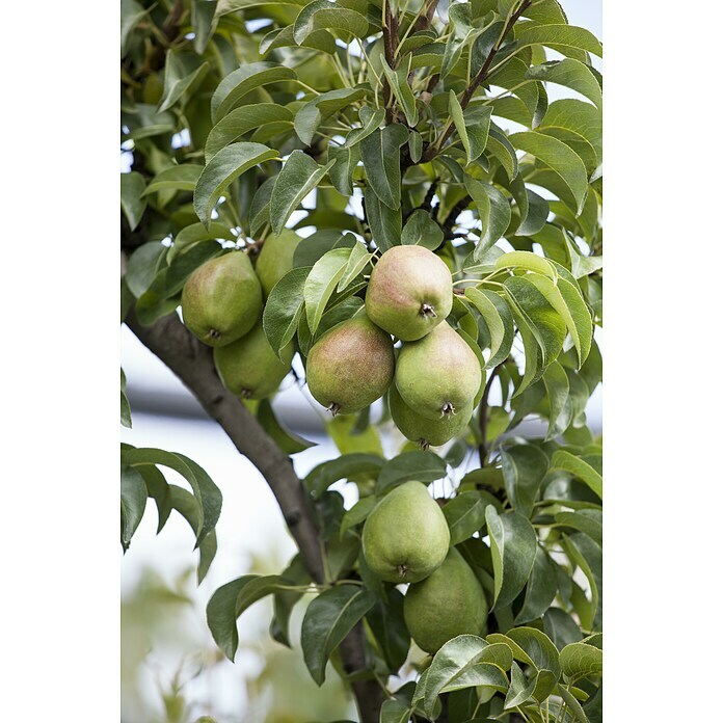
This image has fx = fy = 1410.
**Do you know how wide the cluster of pear located at (419, 359) is (m)?**
0.134 metres

**To grasp the green pear located at (446, 605), what opening width is needed (m)?**
0.068 metres

**Work out how far the cluster of pear located at (419, 359) is from the camera's viewpoint. (Unit: m)**
0.980 metres

